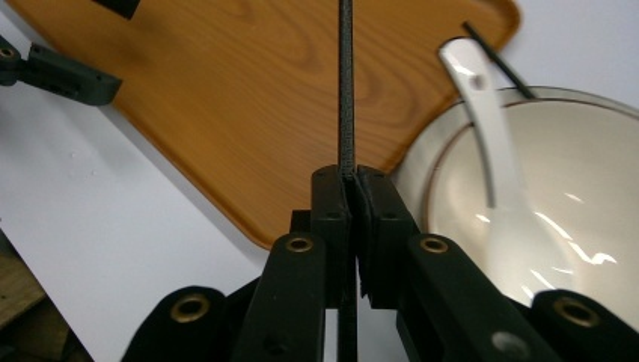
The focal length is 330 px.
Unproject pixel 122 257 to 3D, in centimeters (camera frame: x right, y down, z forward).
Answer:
(-11.1, 4.3, 18.5)

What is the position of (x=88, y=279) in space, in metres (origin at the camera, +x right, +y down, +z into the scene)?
(-0.128, 0.054, 0.180)

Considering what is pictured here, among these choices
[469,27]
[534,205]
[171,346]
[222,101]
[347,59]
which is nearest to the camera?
[171,346]

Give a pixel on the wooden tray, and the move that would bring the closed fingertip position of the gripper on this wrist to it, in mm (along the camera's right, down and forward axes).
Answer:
(249, 83), offset (-57, -77, 118)

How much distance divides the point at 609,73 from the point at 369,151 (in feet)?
0.620

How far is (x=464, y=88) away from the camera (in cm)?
12.4

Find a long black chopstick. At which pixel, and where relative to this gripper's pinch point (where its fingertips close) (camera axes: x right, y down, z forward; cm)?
(344,91), offset (-0.1, -3.7, -0.7)

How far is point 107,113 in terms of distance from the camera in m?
0.225

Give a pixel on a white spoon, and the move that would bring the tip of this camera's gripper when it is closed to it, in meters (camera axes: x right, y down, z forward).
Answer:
(484, 113), offset (0.055, -0.035, 0.014)

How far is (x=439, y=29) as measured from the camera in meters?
0.249

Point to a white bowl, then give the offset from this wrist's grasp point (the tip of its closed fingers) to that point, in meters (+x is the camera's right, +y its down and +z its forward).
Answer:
(580, 198), offset (0.117, 0.000, 0.043)

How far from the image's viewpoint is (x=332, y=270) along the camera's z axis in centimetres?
7.9

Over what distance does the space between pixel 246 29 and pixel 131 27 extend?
3.57 inches

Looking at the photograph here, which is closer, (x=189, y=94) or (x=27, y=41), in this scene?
(x=189, y=94)

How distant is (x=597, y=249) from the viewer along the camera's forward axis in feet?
0.508

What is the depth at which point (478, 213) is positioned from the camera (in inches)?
5.48

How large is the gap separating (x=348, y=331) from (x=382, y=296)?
13 millimetres

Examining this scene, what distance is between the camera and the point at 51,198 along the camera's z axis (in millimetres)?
200

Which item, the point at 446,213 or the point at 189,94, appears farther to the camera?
the point at 189,94

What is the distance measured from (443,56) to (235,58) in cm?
16.3

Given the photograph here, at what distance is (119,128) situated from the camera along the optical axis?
22.0 cm
